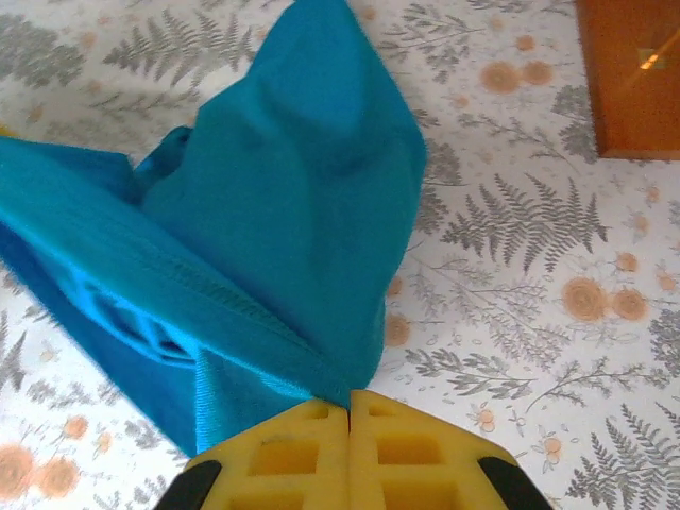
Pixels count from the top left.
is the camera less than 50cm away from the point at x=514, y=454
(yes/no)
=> Yes.
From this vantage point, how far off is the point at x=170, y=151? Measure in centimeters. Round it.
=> 36cm.
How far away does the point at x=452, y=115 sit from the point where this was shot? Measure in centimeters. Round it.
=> 42cm.
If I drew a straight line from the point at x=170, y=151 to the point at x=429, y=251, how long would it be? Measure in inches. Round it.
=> 10in.
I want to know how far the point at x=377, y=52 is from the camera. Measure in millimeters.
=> 435mm.
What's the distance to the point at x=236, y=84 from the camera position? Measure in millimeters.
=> 377mm.
